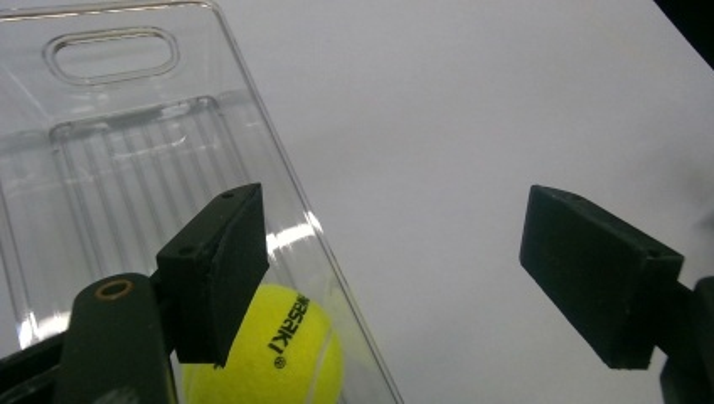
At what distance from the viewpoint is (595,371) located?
249 millimetres

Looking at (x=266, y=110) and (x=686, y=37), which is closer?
(x=266, y=110)

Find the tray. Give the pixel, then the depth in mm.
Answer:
[127, 152], 210 mm

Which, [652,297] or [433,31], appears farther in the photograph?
[433,31]

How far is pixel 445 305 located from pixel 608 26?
0.40 meters

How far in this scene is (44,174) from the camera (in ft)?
0.63

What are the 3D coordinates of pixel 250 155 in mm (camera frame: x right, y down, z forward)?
(-69, -30, 235)

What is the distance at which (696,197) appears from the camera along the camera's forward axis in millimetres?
350

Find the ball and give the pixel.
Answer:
[287,354]

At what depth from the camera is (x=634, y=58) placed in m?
0.41

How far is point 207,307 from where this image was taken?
0.217 ft

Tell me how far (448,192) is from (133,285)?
0.23m

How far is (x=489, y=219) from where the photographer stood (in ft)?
0.89

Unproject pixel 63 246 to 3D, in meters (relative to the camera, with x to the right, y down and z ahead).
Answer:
(-0.150, 0.023, 0.185)

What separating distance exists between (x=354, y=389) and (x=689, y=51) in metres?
0.55

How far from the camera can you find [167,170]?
0.698 feet

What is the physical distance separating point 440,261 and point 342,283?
70 millimetres

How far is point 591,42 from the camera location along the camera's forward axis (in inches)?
15.51

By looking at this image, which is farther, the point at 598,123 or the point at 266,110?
the point at 598,123
